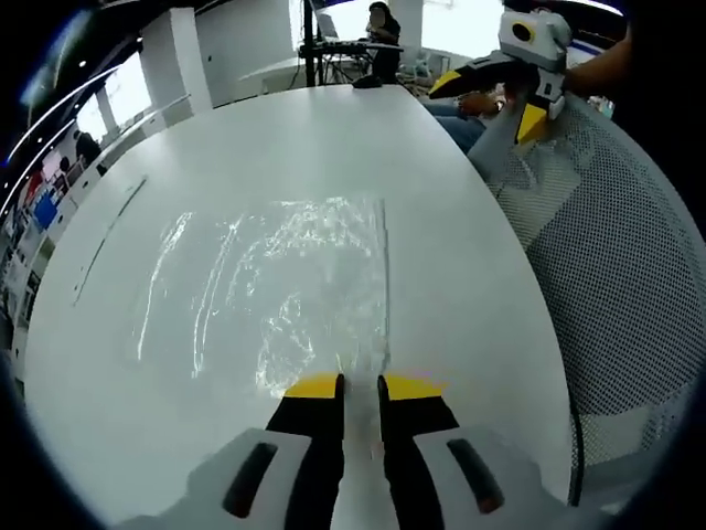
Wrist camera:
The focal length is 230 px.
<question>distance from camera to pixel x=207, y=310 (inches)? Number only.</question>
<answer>6.1</answer>
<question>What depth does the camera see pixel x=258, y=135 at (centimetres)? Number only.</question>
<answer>33.7</answer>
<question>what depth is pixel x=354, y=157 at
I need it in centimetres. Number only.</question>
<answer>26.9</answer>
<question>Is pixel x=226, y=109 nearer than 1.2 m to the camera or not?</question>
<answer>Yes.</answer>
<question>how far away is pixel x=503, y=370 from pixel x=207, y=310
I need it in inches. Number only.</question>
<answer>8.7</answer>
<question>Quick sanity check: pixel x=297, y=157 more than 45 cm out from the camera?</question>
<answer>No.</answer>
